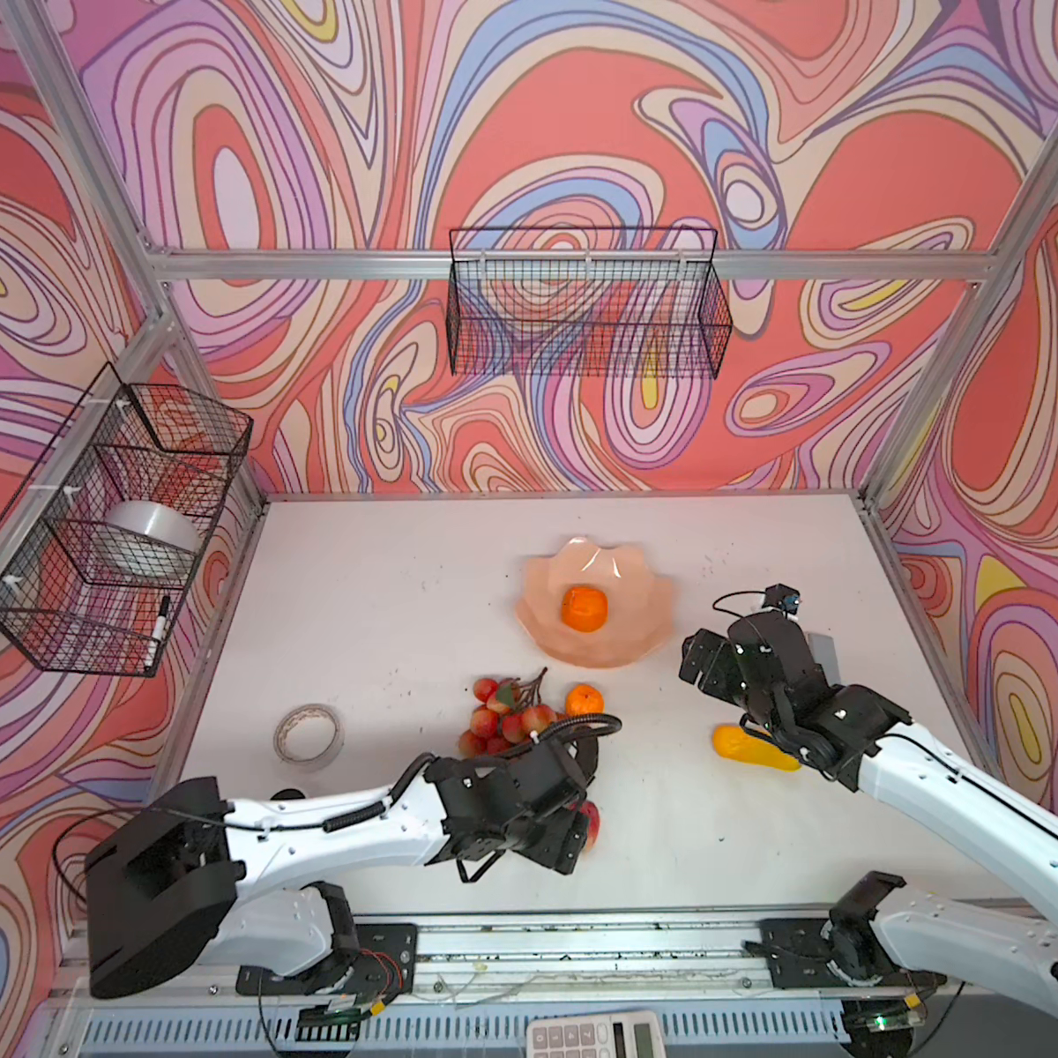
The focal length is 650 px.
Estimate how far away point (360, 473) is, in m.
1.24
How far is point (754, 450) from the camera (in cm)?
121.8
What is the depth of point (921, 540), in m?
1.14
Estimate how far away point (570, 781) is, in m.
0.63
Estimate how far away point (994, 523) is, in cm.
94.6
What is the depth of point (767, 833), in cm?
84.1
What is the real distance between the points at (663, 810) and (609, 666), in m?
0.21
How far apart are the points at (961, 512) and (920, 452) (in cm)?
17.1
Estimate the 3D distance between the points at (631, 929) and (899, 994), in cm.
30.4
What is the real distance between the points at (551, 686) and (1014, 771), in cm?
66.5
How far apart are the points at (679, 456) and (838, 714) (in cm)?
73.3
